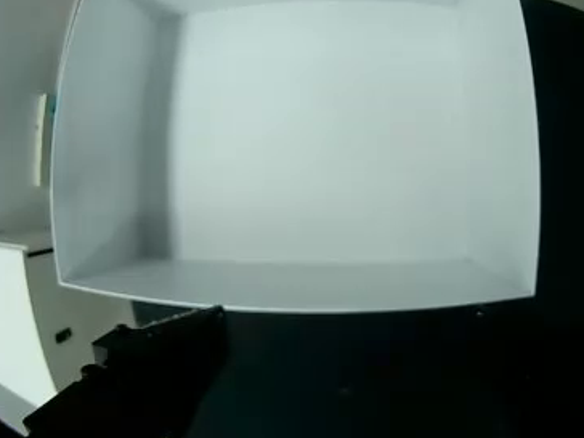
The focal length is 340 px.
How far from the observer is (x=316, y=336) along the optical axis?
356mm

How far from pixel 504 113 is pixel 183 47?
0.347 meters

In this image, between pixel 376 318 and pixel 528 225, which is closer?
pixel 528 225

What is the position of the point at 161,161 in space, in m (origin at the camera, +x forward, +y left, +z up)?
(0.365, 0.151, 0.063)

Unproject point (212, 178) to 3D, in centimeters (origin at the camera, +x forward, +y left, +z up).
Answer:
(35.7, 8.6, 4.2)

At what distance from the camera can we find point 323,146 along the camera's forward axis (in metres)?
0.336

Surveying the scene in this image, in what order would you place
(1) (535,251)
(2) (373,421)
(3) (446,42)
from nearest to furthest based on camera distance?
(1) (535,251)
(3) (446,42)
(2) (373,421)

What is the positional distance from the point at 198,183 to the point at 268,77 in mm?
136

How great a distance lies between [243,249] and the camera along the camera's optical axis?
358 millimetres

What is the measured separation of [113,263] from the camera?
322 millimetres

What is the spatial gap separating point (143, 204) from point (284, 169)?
0.174 m

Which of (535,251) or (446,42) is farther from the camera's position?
(446,42)

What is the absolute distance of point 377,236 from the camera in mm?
335

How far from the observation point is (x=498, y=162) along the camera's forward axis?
0.779ft

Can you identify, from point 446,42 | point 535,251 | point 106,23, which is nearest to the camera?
point 535,251

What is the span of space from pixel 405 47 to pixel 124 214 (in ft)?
1.157

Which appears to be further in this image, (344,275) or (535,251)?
(344,275)

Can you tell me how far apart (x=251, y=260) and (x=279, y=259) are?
0.031m

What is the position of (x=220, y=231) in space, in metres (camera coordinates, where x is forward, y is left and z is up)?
(0.360, 0.077, -0.014)

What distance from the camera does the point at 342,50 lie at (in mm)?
324

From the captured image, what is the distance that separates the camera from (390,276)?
0.913ft

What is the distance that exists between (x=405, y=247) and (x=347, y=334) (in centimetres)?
11.3

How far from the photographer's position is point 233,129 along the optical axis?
349 millimetres
